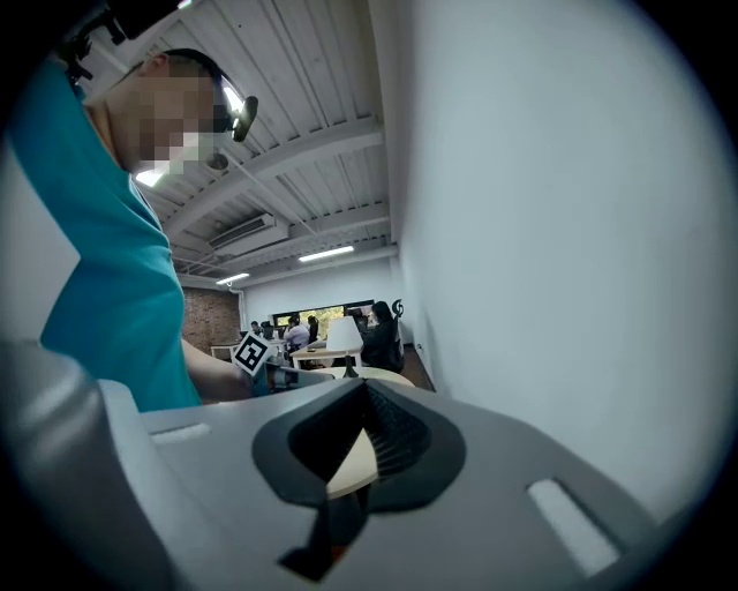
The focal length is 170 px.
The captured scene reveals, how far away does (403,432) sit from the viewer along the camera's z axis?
0.07 metres

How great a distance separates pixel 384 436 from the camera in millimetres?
81

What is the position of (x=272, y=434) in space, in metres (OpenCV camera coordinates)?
(-0.034, 0.054, 0.047)

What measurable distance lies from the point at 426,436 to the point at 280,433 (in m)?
0.06

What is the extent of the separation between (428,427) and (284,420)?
2.24 inches

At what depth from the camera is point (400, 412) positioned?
0.07 m

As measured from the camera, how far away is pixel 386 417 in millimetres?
81

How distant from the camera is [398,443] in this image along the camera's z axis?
7.1cm

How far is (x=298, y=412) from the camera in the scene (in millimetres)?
62

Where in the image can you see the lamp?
[343,335]

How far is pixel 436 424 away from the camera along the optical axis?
0.06 metres

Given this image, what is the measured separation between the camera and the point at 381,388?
94 mm

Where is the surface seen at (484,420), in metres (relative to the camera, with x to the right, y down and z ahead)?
(0.049, 0.056, 0.054)
